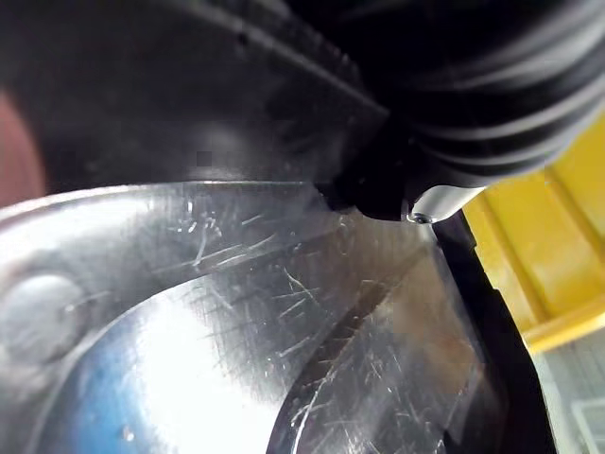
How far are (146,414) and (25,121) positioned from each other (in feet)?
0.24

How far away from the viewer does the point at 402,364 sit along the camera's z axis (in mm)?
133

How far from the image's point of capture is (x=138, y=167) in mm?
78

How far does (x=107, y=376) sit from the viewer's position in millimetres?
70

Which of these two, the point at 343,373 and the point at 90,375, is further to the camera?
the point at 343,373

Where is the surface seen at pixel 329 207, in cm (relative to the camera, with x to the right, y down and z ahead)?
(0.9, -1.3, 12.3)

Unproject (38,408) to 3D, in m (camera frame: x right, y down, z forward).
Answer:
(-0.057, 0.036, 0.060)

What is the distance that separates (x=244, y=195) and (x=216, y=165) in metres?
0.01

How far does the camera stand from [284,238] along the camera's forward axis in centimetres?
10.6

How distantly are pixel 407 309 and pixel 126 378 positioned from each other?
0.12 meters

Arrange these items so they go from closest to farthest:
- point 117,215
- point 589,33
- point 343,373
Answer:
point 589,33
point 117,215
point 343,373

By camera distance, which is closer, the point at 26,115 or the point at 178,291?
the point at 26,115

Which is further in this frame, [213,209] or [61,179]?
[213,209]

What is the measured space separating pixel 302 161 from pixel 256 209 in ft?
0.08

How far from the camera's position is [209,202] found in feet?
0.30

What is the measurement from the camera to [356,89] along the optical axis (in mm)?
78

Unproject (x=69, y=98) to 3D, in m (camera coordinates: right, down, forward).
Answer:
(-0.051, -0.029, 0.061)

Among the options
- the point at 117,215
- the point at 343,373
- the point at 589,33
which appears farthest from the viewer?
the point at 343,373

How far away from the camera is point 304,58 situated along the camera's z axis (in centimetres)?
6.8

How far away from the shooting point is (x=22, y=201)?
65mm

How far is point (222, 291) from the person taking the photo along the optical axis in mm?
89

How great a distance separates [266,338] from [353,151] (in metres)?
0.07

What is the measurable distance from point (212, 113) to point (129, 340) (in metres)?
0.06
